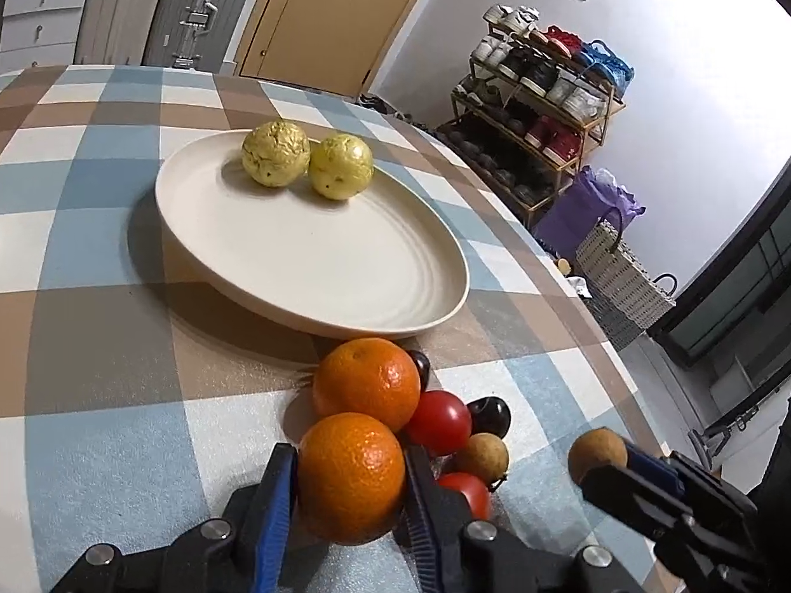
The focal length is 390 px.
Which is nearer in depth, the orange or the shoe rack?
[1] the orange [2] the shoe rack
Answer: 1
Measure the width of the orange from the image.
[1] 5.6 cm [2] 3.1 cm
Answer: 2
